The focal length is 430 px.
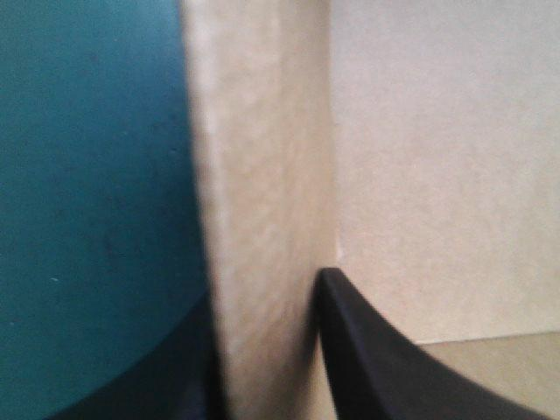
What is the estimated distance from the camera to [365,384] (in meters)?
0.069

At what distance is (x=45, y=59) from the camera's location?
16.9 centimetres

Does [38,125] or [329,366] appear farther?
[38,125]

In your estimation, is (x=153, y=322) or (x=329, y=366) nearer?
(x=329, y=366)

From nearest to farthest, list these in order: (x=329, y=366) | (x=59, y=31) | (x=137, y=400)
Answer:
(x=137, y=400), (x=329, y=366), (x=59, y=31)

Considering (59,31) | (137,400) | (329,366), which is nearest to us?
(137,400)

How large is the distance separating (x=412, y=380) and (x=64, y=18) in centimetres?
17.0

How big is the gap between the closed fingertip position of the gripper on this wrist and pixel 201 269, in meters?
0.084

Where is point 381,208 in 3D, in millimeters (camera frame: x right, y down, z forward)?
(43, 8, 179)

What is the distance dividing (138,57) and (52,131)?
0.151ft

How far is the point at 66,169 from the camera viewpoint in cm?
17.9

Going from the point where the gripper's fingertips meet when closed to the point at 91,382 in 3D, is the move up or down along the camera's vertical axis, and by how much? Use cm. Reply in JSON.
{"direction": "down", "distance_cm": 5.9}

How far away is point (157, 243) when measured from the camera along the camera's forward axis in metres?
0.191

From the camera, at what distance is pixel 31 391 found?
0.201 m

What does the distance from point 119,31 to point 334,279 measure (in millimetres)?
128

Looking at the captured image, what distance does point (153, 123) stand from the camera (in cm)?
17.8

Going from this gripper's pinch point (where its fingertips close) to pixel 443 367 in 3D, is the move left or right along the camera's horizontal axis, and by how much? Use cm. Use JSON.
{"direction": "right", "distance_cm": 2.6}

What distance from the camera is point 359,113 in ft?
0.565

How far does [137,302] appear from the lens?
197 millimetres

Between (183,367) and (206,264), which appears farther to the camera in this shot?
(206,264)

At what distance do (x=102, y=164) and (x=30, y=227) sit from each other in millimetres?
41

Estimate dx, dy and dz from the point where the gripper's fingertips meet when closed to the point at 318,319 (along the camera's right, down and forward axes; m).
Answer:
(0.010, 0.006, 0.004)

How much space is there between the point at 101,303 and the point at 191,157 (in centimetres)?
7.8

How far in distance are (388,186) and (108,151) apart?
0.116 meters

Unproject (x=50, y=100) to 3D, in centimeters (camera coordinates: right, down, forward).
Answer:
(-8.9, -3.5, 17.2)

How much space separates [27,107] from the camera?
17.2cm

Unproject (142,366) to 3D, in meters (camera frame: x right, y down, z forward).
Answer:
(-0.023, 0.030, 0.074)
